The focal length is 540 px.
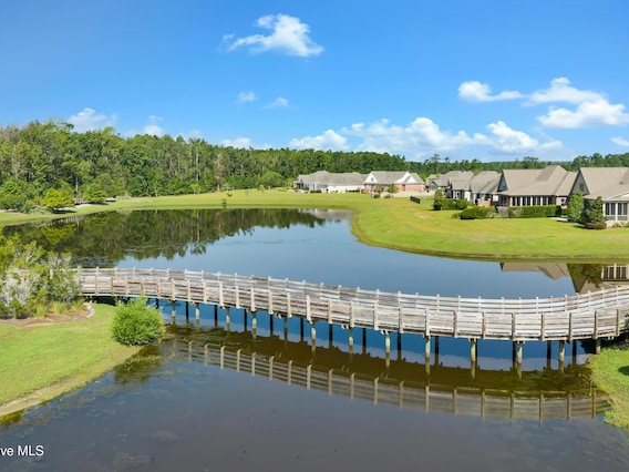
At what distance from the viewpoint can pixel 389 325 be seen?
30210 mm

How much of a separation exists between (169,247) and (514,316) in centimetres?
5124

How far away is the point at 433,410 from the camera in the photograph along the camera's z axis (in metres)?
24.5

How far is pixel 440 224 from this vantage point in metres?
80.2

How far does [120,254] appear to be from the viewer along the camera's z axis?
6491cm

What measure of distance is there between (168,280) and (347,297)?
43.6ft

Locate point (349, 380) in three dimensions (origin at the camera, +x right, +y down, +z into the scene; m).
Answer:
(1.79, 7.45, 27.89)

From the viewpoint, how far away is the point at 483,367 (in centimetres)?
2940

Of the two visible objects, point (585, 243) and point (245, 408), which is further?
point (585, 243)

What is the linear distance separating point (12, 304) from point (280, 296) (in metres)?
17.3

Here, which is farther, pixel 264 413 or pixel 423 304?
pixel 423 304

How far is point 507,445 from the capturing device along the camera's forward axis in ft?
69.5

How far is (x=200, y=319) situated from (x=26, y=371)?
13632mm

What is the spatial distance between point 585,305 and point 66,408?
27828mm

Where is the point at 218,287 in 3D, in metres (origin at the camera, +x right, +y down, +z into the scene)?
(-6.48, 3.48, 36.33)

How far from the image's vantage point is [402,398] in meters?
25.8

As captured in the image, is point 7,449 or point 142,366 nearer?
point 7,449

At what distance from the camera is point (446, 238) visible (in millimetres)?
67565

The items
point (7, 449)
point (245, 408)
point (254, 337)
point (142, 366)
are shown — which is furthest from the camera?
point (254, 337)

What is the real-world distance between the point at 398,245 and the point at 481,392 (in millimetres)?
43016

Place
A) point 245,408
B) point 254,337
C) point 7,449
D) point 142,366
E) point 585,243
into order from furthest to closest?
point 585,243
point 254,337
point 142,366
point 245,408
point 7,449

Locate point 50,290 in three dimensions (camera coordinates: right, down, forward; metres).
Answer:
(-18.25, 3.79, 36.80)

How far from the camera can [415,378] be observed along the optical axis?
28.1 meters
